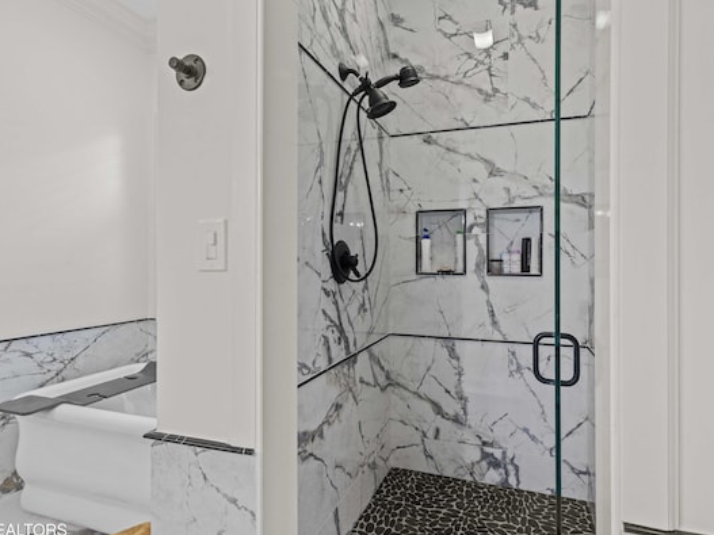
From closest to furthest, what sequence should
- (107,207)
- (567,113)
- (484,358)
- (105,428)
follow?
1. (567,113)
2. (105,428)
3. (484,358)
4. (107,207)

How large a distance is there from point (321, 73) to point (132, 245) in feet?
6.73

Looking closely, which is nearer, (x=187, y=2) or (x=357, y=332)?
(x=187, y=2)

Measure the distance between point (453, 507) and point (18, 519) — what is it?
1.94 meters

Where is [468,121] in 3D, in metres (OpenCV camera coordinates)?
(0.57, -0.74, 2.11)

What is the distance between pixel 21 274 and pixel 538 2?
2914mm

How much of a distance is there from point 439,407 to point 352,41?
1762mm

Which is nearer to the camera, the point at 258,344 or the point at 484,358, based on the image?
the point at 258,344

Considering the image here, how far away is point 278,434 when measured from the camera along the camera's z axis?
96 centimetres

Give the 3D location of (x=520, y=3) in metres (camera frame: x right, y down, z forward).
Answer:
(0.79, -1.27, 1.98)

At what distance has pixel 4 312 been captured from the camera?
220cm

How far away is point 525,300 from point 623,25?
1.60 m

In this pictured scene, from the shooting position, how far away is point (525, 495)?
6.35 ft

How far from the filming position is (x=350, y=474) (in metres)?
1.72

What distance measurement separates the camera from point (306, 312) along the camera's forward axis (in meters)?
1.39

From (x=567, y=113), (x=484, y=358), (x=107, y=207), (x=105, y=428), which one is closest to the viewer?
(x=567, y=113)

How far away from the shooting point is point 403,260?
220 cm

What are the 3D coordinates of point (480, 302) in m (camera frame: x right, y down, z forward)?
(0.63, 0.18, 2.11)

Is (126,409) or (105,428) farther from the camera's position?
(126,409)

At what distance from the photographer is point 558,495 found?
83 cm

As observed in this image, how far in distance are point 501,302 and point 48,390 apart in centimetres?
227

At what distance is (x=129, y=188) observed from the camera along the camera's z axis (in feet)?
9.48

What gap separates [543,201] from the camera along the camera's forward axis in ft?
6.51
